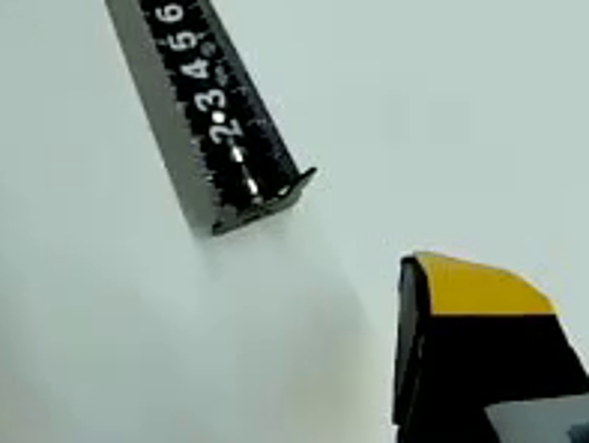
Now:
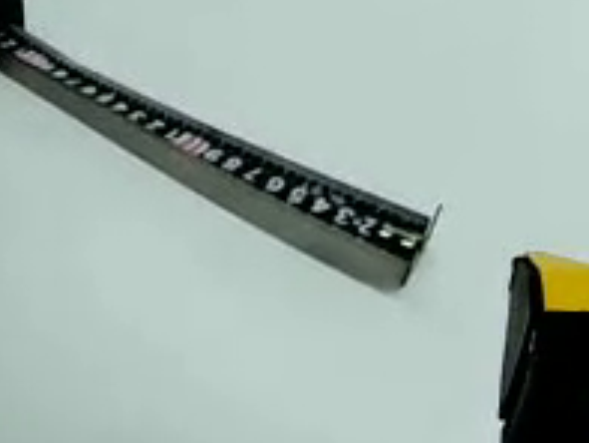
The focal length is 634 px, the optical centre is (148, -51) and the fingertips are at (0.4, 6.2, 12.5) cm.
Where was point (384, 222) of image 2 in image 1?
[247, 141]
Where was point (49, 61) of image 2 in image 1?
out of view
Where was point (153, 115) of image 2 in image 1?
out of view
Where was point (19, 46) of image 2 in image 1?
out of view
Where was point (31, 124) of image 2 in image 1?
out of view
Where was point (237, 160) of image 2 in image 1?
out of view
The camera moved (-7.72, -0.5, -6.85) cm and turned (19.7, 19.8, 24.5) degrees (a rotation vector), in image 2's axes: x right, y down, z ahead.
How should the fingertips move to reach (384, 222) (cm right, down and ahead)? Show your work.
In image 1: (247, 141)
Lens distortion: too large to triangulate
Depth by eye ≈ 19.6 cm
Right of the camera ≈ 8.2 cm
Down from the camera ≈ 9.5 cm
Offset = (right, down, depth) - fingertips = (8.2, 9.5, 19.6) - (0.4, 6.2, 12.5) = (7.8, 3.3, 7.1) cm
Between the fingers? no
